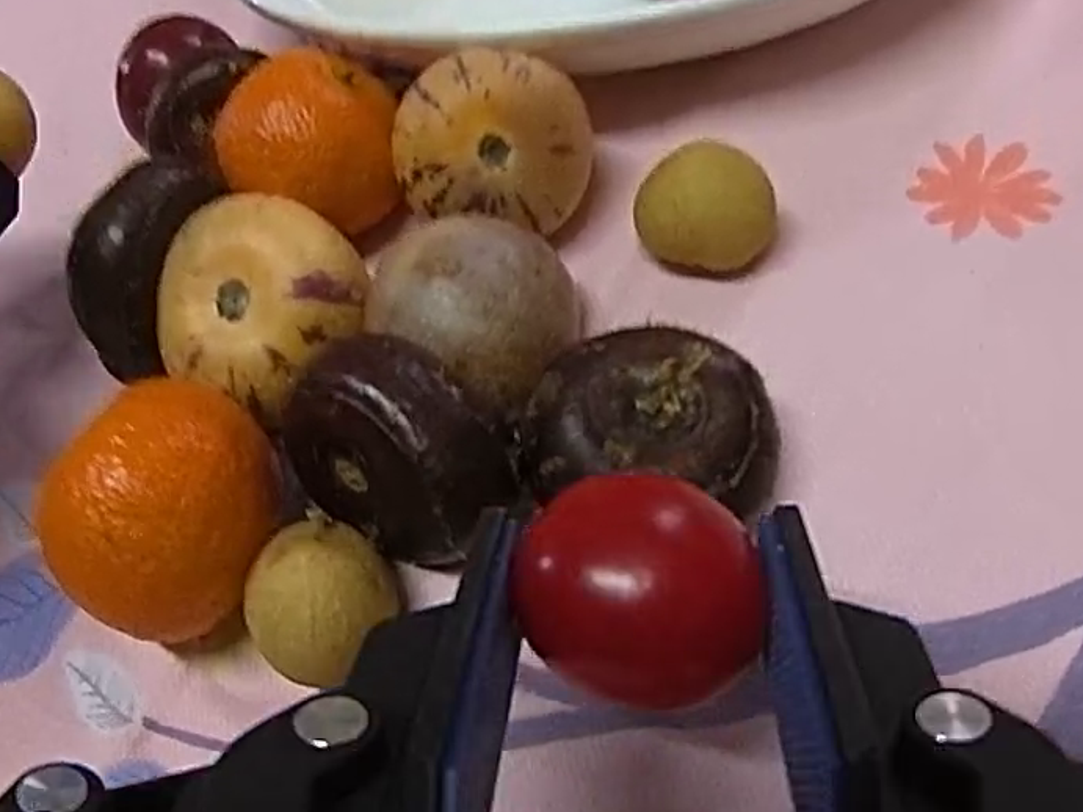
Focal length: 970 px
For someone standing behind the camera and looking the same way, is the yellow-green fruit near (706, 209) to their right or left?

right

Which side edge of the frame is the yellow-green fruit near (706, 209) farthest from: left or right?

left

